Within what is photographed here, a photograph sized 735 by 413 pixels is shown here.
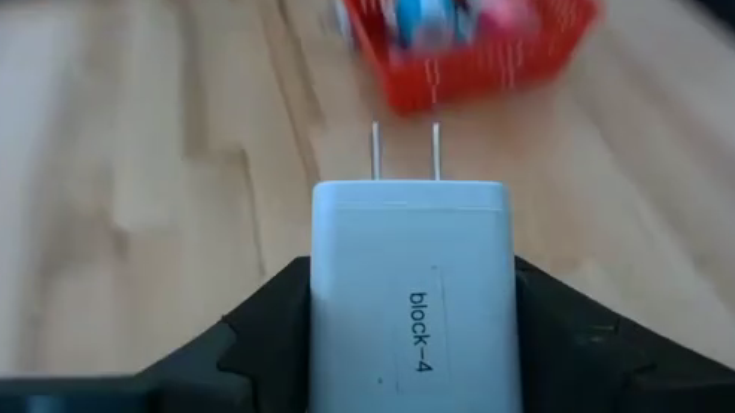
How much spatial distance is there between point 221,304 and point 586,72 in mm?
291

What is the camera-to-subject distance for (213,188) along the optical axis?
308 mm

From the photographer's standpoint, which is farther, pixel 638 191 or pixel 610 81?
pixel 610 81

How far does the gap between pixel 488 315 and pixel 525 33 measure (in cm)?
25.4

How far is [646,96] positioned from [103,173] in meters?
0.37

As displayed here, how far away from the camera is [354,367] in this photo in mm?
84

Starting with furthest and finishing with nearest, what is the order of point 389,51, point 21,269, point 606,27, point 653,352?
1. point 606,27
2. point 389,51
3. point 21,269
4. point 653,352

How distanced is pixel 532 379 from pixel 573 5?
0.30 meters

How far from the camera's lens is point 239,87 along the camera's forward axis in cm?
36.0

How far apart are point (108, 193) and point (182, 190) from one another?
0.05 meters

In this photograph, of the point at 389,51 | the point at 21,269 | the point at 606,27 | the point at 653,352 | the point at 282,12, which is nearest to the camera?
the point at 653,352

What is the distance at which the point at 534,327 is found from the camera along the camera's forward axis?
3.30 inches

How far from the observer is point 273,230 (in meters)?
0.29

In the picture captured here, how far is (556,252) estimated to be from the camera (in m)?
0.27

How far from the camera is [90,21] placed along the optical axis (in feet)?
1.39

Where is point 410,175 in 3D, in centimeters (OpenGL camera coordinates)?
(2.7, 2.0, -30.2)

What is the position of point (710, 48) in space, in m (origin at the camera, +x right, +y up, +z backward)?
(0.252, 0.116, -0.350)

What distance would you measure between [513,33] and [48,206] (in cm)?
31.4

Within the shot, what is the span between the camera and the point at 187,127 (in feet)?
1.12

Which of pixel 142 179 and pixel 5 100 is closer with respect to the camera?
pixel 142 179

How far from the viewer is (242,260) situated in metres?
0.28

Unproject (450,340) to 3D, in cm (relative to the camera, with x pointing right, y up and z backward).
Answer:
(1.4, -2.3, -8.4)

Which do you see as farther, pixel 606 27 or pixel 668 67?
pixel 606 27
